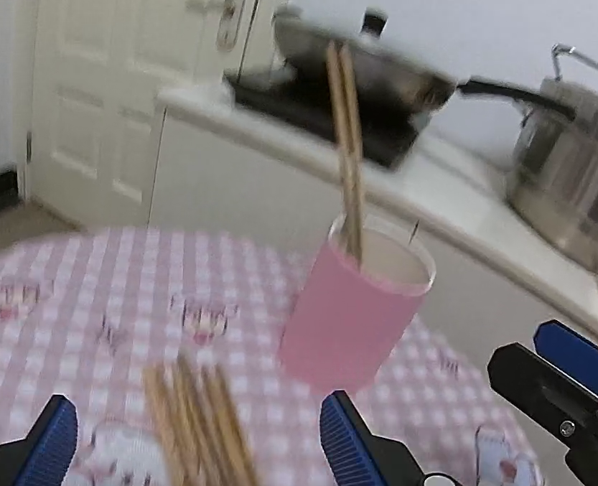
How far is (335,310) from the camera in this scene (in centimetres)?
28.7

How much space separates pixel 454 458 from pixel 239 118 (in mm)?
482

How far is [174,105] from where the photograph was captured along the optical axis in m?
0.591

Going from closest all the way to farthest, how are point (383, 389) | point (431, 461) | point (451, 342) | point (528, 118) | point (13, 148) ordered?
point (431, 461) → point (383, 389) → point (451, 342) → point (528, 118) → point (13, 148)

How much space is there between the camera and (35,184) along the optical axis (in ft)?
5.030

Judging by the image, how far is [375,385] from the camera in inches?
13.62

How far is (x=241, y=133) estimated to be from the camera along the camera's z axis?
572 mm

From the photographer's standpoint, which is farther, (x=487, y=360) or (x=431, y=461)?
(x=487, y=360)

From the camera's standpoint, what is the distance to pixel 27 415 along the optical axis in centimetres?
21.9

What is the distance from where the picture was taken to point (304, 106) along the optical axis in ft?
1.929

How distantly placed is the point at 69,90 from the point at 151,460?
1.400 metres

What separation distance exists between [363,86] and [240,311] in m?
0.406

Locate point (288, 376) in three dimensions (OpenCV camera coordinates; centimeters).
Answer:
(-0.6, 9.9, 32.4)

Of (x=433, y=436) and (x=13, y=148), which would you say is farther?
(x=13, y=148)

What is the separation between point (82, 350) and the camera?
0.277 meters

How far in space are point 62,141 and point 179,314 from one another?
4.411 feet

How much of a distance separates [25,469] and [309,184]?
0.515m

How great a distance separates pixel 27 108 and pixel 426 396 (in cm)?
163.0

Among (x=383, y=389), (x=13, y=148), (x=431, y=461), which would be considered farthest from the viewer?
(x=13, y=148)

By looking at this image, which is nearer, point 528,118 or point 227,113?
point 227,113

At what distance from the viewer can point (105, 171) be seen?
53.75 inches

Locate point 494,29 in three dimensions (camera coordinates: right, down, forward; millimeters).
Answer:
(435, -449, 797)

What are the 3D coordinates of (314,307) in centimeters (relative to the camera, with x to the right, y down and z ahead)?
(1.1, 4.4, 30.2)
